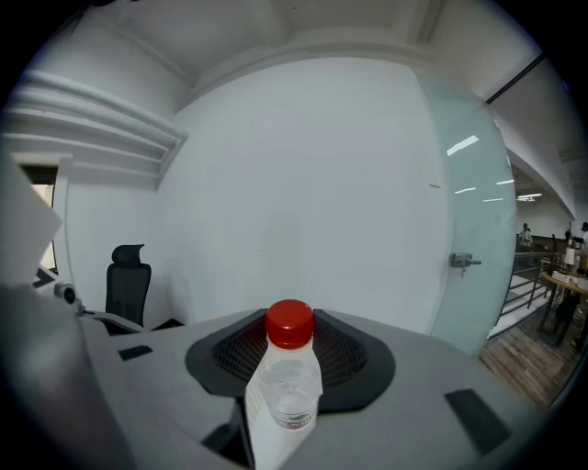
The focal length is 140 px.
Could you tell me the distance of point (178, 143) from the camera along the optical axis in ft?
3.090

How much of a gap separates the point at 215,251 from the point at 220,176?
53.9cm

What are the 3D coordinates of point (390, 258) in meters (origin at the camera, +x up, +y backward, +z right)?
(-0.091, -0.667, 0.540)

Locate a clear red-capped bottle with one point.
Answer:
(289, 372)

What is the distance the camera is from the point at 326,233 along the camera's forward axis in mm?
741

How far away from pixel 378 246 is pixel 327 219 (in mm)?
316

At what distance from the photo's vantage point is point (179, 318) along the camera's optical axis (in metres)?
1.196

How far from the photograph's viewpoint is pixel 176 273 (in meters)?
1.095

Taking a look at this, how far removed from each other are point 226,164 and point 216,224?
425 millimetres

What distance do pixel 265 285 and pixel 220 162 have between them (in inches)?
36.11

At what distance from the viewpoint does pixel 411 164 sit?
22.66 inches

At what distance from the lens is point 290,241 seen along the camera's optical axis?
2.608ft

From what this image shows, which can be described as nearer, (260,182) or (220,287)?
(260,182)

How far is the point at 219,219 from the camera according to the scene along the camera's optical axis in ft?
2.951

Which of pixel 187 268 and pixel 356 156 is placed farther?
pixel 187 268

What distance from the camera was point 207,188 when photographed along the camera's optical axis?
0.899m

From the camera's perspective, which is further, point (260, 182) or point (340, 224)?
point (260, 182)

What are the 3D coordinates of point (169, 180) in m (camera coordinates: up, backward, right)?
(0.587, -1.009, -1.170)
